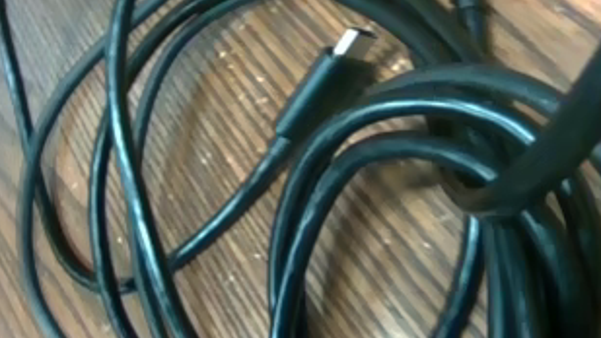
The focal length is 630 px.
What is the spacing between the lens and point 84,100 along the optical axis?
214mm

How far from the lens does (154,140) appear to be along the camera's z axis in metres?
0.188

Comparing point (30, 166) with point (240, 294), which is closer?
point (240, 294)

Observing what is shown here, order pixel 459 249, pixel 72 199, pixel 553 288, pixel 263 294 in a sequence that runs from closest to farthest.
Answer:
pixel 553 288 < pixel 459 249 < pixel 263 294 < pixel 72 199

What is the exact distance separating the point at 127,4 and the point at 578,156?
0.123 meters

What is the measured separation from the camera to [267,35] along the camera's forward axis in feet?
0.542

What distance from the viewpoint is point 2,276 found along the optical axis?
0.232 m

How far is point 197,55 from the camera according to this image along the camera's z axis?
0.181 metres

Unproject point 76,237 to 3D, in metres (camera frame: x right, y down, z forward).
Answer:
(-0.073, 0.023, 0.205)

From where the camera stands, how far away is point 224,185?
16.7 cm

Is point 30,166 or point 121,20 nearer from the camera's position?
point 121,20

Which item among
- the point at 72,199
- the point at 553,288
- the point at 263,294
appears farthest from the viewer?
the point at 72,199

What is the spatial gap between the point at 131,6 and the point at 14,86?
0.103 meters

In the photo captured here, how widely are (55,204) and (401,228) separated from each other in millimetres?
135

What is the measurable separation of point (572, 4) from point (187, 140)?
0.104 meters

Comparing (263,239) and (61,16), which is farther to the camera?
(61,16)

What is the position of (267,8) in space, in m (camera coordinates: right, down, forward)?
(-0.009, -0.042, 0.167)

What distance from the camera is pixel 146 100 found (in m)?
0.188

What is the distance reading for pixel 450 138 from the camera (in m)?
0.108

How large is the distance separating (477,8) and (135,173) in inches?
3.19

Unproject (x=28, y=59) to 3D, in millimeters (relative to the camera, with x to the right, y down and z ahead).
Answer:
(-104, -42, 243)

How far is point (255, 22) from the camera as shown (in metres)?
0.169

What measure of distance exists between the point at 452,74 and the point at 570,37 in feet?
0.103
